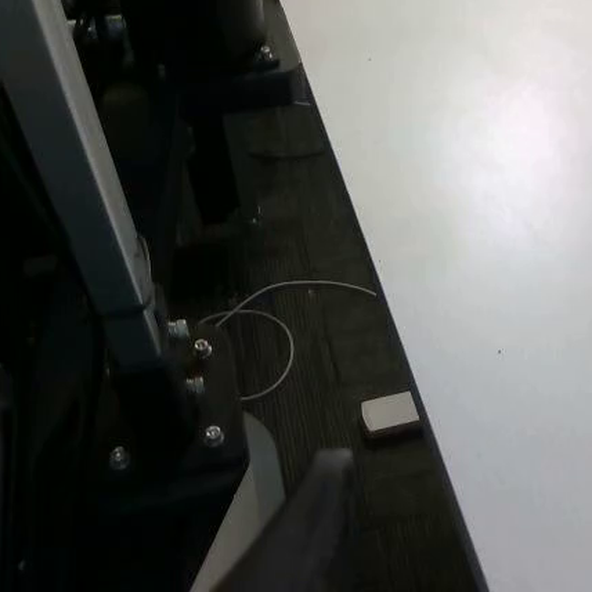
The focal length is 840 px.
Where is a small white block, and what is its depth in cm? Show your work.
Pixel: (389, 412)
Edges: (386, 396), (394, 438)
Size in the image = sqrt((394 - 386)^2 + (438 - 396)^2) = 43 px
Real size ≈ 6.7 cm
Depth = focal length * real size / size in the image = 840 * 6.7 / 43 = 130.9 cm
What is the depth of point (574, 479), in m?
0.437
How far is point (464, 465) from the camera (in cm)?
44.3
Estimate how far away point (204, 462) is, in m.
0.371
